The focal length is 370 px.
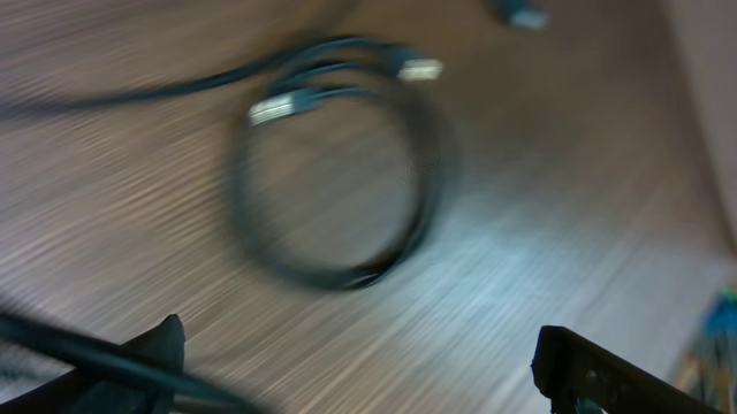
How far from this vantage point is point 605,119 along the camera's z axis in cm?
33.8

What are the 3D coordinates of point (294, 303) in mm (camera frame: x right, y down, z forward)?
(-41, 56, 217)

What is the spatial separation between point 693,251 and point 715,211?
0.064 meters

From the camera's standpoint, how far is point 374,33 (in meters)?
0.236

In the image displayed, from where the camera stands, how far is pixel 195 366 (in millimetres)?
194

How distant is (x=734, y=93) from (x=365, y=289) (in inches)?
16.72

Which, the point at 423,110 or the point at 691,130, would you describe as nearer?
the point at 423,110

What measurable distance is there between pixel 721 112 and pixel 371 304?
0.427 meters

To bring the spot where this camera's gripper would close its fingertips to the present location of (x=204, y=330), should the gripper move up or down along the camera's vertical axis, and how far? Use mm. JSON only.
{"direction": "down", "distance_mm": 31}

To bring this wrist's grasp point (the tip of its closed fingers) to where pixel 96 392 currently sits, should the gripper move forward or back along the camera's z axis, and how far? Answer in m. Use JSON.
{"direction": "back", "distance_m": 0.031}

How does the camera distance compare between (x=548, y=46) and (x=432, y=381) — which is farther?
(x=548, y=46)

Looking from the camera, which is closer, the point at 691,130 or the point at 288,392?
the point at 288,392

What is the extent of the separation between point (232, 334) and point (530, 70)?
0.940 ft

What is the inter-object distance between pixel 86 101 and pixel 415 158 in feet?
0.596

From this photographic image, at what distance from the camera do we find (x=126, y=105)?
7.05 inches

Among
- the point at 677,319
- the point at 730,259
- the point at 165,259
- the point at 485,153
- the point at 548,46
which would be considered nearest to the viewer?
the point at 165,259

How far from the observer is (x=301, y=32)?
0.708ft

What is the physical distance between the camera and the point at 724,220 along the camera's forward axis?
439 millimetres

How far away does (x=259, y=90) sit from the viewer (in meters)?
0.206

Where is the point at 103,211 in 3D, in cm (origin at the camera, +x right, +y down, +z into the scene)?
(-12.4, 0.2, 17.6)

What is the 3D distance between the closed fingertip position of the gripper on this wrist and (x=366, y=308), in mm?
146

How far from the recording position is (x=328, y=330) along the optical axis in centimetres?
22.6

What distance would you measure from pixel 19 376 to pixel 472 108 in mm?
294

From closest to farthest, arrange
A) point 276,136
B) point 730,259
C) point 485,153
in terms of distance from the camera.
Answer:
1. point 276,136
2. point 485,153
3. point 730,259

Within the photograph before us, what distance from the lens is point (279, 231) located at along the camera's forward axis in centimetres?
21.2

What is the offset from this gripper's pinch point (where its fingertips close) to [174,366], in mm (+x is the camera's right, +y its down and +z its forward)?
(-46, 4, -5)

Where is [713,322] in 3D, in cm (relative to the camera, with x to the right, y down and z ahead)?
(40.7, 13.6, 43.3)
